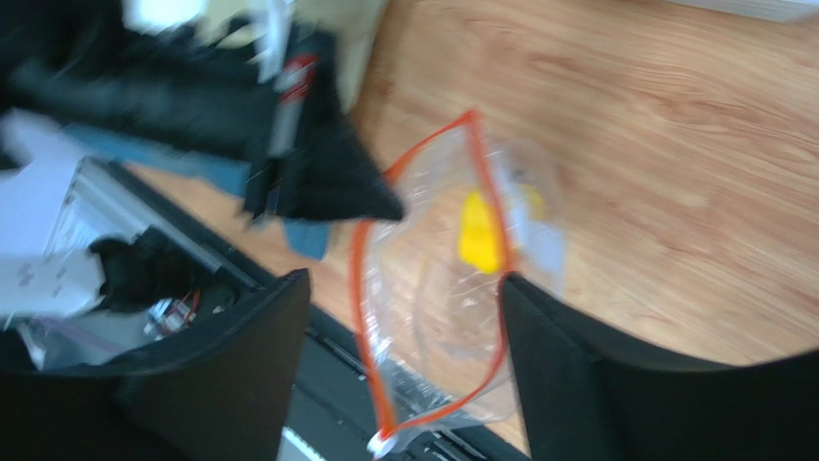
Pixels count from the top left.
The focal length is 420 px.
**Give the distance from the end effector fingertips to the bag seen at (479,230).**
Approximately 27.3 centimeters

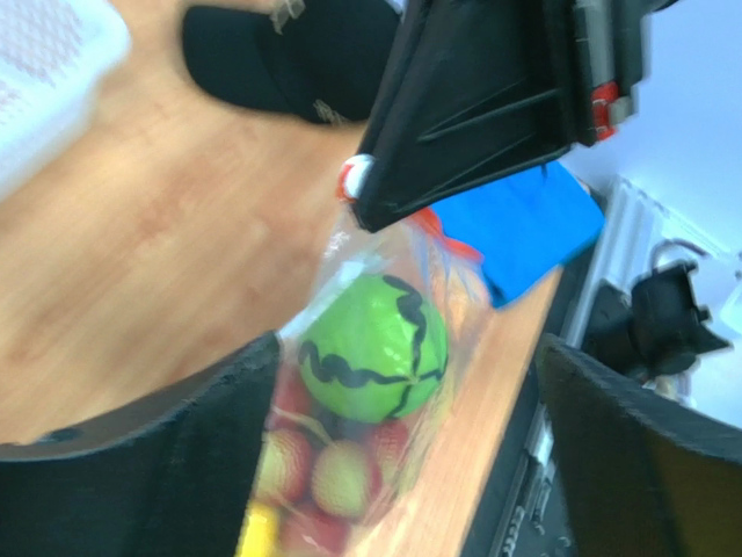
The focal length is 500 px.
**Give the distance from the end effector fingertips to the black cap seen at (296,63).**
Approximately 44.7 centimeters

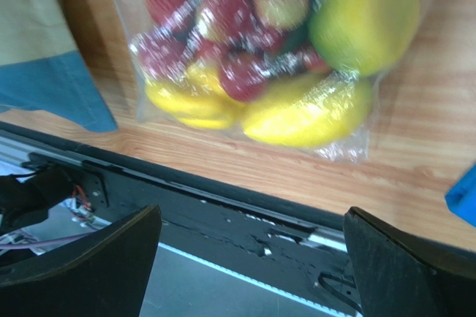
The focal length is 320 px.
**Give the distance from the end effector fingertips to the bag seen at (262,69).**
Approximately 12.9 centimeters

